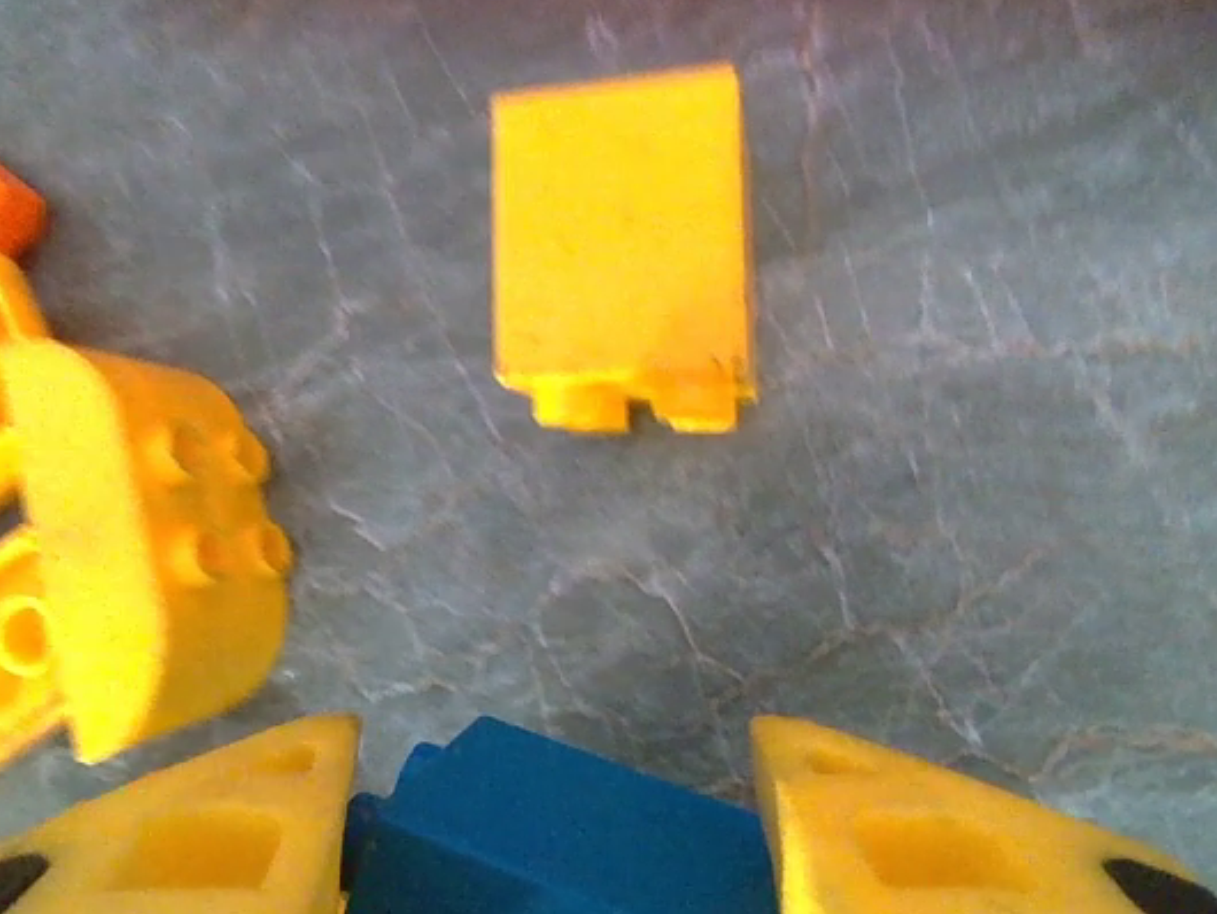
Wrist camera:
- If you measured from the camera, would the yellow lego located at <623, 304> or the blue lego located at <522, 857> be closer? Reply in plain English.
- For the yellow lego located at <623, 304> versus the blue lego located at <522, 857>, closer to the camera is the blue lego.
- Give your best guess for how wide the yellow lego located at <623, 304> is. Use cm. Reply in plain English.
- The width across the yellow lego located at <623, 304> works out to 3.2 centimetres.
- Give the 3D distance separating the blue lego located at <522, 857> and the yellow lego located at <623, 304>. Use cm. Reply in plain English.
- Between the blue lego located at <522, 857> and the yellow lego located at <623, 304>, the distance is 6.3 centimetres.
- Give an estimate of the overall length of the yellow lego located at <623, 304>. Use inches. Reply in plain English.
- The physical length of the yellow lego located at <623, 304> comes to roughly 2.0 inches.
